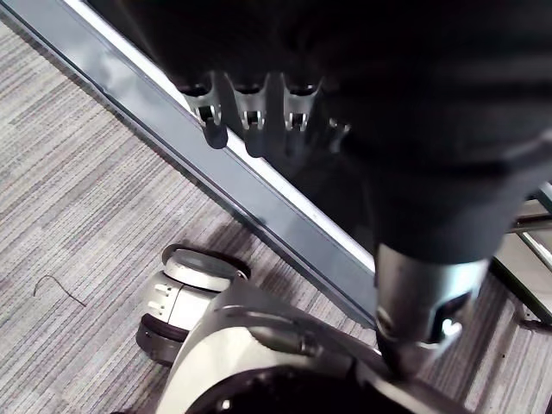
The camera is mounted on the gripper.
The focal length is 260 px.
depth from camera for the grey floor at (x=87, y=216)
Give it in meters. about 0.530 metres
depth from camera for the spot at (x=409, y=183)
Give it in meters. about 0.061 metres
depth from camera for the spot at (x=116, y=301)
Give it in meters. about 0.522 metres
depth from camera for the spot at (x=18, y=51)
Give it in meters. about 0.539 metres
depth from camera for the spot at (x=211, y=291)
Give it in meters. about 0.254 metres
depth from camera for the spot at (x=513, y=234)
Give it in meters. about 0.638 metres
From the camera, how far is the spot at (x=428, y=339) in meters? about 0.081 metres
